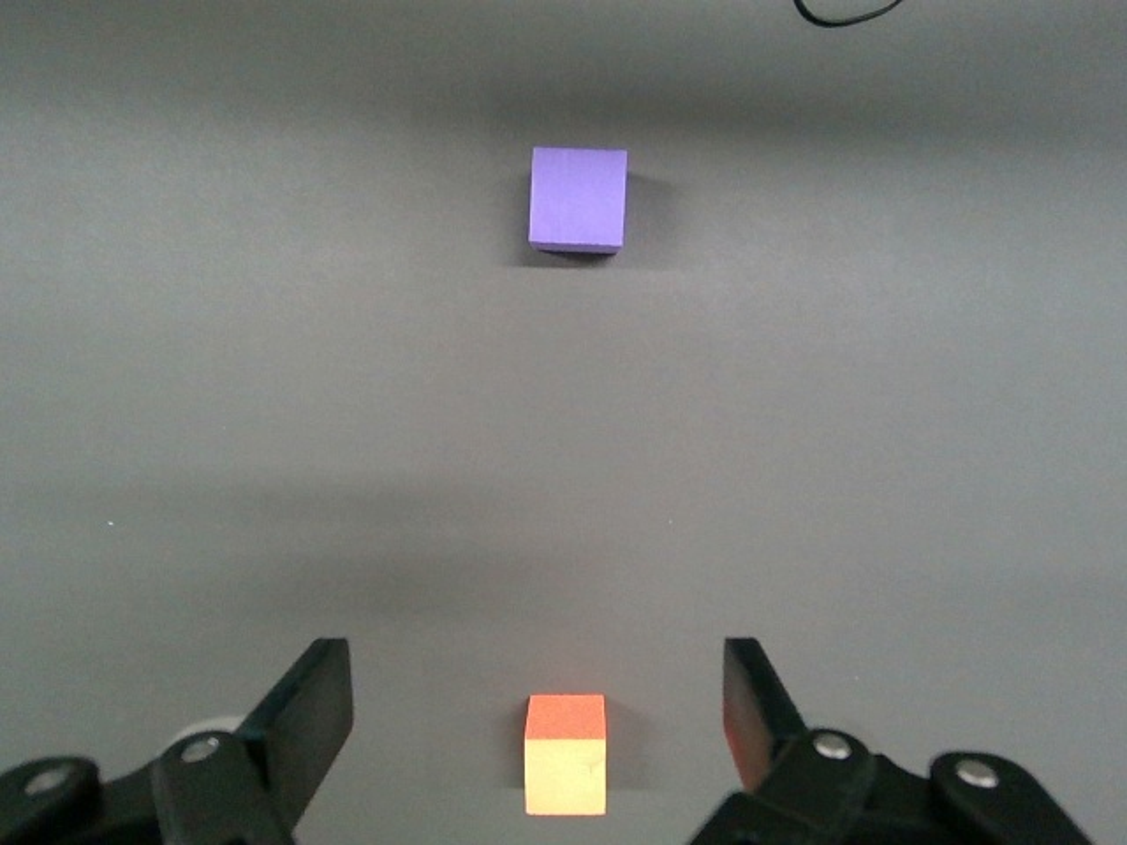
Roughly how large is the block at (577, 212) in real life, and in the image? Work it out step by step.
Physical span ≈ 6.4 cm
Edges: (576, 252), (579, 150)
Apparent span = √((579 - 576)² + (252 - 150)²) = 102 px
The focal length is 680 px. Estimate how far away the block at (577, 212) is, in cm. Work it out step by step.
Depth = focal length × physical span / apparent span = 680 × 6.4 / 102 = 42.7 cm
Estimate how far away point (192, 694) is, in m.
0.565
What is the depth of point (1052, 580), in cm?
53.5
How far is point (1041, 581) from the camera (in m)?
0.535
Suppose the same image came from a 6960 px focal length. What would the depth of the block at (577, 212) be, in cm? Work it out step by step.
Depth = focal length × physical span / apparent span = 6960 × 6.4 / 102 = 436.7 cm
